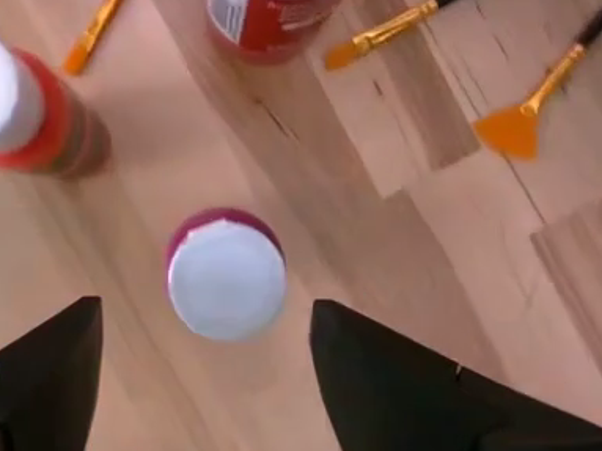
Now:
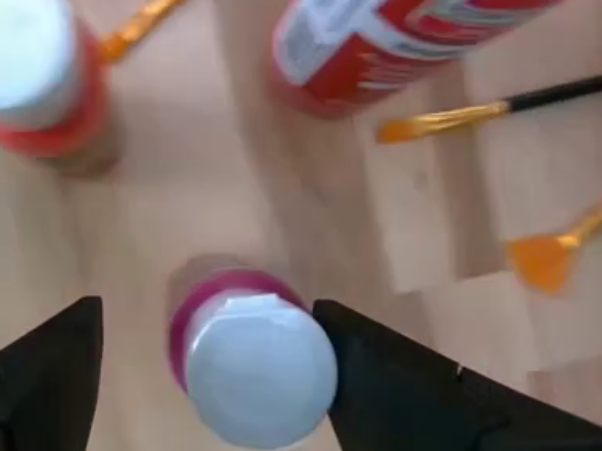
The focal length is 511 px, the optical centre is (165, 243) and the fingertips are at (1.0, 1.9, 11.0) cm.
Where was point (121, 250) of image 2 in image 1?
[133, 226]
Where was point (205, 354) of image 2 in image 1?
[179, 277]
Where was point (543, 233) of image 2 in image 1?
[505, 106]
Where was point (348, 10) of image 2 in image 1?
out of view
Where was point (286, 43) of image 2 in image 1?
[212, 11]
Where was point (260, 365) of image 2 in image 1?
[220, 274]
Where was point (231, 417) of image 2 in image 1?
[205, 316]
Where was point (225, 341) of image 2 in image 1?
[191, 264]
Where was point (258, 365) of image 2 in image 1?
[219, 274]
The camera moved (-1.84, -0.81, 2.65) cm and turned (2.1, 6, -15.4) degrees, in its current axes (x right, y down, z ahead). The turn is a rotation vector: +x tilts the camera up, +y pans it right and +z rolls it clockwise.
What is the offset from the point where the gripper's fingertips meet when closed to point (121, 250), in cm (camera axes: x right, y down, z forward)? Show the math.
In image 1: (133, 226)
Lens distortion: small
Without the rotation = (133, 226) rotated by (-2.1, -6, 15.4) degrees = (83, 229)
Disparity in x = 83 - 121 = -38 px
Pixels from centre = 83 - 165 = -82 px
Depth = (focal length × move right - pixels from centre × move ahead) / disparity = (511 × (-1.84) - (-82) × 2.65) / (-38) = (-940.24 - (-217.3)) / (-38) = -722.94 / (-38) = 19.0 cm
Right of the camera = (x - centre x) × depth / focal length = (121 - 165) × 19.0 / 511 = -1.6 cm
Down from the camera = (y - centre y) × depth / focal length = (250 - 243) × 19.0 / 511 = 0.3 cm
From the fingertips = (right, down, depth) - fingertips = (-1.6, 0.3, 19.0) - (1.0, 1.9, 11.0) = (-2.6, -1.6, 8.0) cm
If I closed now, would that point be between the fingertips? no
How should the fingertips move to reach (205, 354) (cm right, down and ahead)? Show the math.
In image 1: (179, 277)
Lens distortion: small
Without the rotation = (179, 277) rotated by (-2.1, -6, 15.4) degrees = (114, 291)
Disparity in x = 114 - 205 = -91 px
Pixels from centre = 114 - 165 = -51 px
Depth = (focal length × move right - pixels from centre × move ahead) / disparity = (511 × (-1.84) - (-51) × 2.65) / (-91) = (-940.24 - (-135.15)) / (-91) = -805.09 / (-91) = 8.8 cm
Right of the camera = (x - centre x) × depth / focal length = (205 - 165) × 8.8 / 511 = 0.7 cm
Down from the camera = (y - centre y) × depth / focal length = (354 - 243) × 8.8 / 511 = 1.9 cm
From the fingertips = (right, down, depth) - fingertips = (0.7, 1.9, 8.8) - (1.0, 1.9, 11.0) = (-0.3, 0.0, -2.2) cm
If I closed now, would that point be between the fingertips? yes
